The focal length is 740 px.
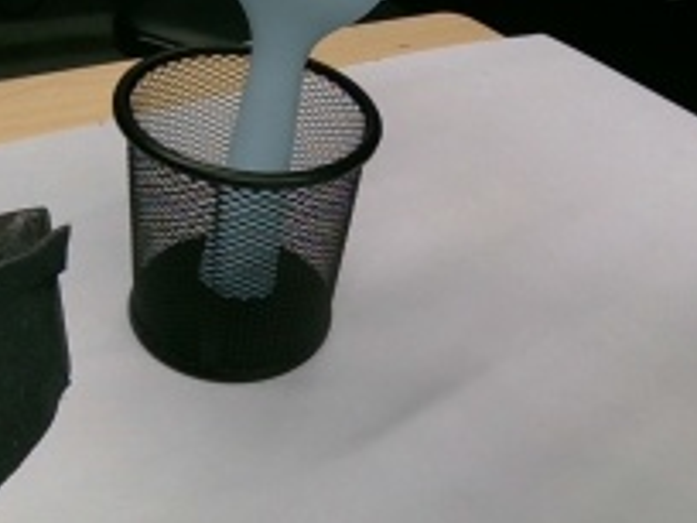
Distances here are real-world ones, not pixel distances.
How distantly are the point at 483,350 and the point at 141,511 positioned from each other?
15.3cm

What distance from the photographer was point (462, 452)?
0.278 metres

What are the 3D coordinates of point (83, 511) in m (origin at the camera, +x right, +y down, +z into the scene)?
(-0.083, 0.078, 0.237)

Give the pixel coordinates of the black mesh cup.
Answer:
(244, 237)

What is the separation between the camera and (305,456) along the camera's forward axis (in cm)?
26.6

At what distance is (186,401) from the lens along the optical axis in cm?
27.6

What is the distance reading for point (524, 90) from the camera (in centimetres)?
53.1

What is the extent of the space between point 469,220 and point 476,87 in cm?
16.5

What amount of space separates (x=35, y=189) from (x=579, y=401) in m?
0.266

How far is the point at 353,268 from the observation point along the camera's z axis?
34.7 cm

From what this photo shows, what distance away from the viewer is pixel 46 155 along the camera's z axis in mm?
377

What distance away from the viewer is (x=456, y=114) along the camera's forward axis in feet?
1.578

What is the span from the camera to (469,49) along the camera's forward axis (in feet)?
1.869

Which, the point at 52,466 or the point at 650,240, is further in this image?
the point at 650,240

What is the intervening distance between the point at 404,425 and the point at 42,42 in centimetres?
176.1

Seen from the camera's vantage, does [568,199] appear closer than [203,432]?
No

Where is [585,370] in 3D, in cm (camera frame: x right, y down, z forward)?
(10.4, 4.8, 32.1)

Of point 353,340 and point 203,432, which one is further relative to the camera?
point 353,340
